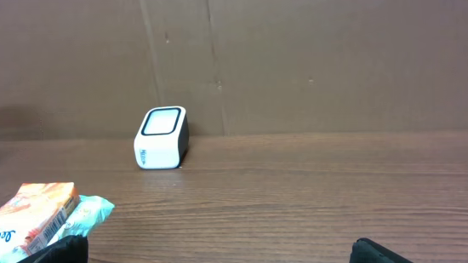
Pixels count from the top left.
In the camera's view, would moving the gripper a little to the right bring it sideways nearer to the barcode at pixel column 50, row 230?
No

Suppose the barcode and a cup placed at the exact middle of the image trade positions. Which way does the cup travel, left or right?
Left

